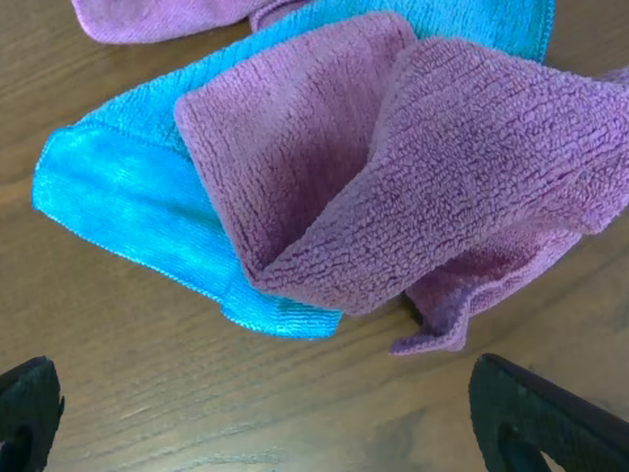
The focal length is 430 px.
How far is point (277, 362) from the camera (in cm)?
21.7
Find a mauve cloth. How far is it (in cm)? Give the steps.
Location: (414, 177)
Edges: (428, 39), (428, 349)
Apparent size = 349 - 39 = 310 px
Real size ≈ 11.3 cm
Distance = focal length × real size / apparent size = 430 × 11.3 / 310 = 15.7 cm
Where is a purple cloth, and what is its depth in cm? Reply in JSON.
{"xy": [121, 21], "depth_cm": 25.1}
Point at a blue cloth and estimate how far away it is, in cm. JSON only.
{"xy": [118, 189], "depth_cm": 24.2}
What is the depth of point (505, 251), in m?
0.180
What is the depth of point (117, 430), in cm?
22.0
